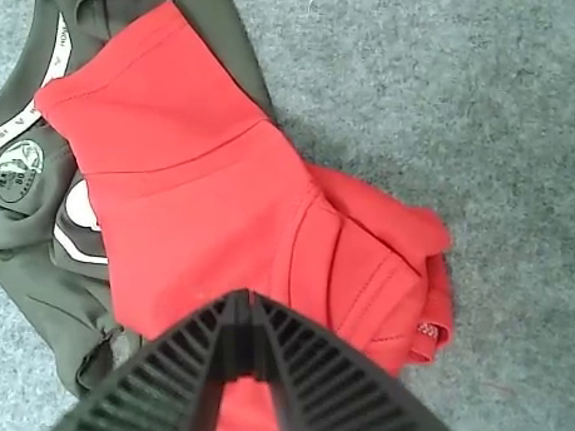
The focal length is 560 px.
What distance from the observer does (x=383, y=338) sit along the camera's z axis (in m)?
0.262

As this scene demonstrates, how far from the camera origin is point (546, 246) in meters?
0.284

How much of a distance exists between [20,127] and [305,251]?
17.8 centimetres

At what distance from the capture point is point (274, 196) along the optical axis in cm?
25.0

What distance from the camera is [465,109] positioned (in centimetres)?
29.6

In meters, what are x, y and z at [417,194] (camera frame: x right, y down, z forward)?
(0.068, -0.011, 0.294)

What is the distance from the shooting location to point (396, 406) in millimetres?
89

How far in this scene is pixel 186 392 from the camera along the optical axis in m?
0.095

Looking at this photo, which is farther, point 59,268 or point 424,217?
point 59,268

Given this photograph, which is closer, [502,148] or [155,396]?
[155,396]

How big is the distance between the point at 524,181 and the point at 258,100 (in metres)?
0.144

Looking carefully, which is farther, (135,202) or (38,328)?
(38,328)

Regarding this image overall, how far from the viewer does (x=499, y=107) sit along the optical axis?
0.964 feet

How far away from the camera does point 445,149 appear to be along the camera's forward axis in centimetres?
29.5

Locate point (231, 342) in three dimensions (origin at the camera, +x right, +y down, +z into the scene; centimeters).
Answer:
(-1.2, 2.7, 11.9)

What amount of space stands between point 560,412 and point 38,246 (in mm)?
276

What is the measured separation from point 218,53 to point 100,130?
77 millimetres
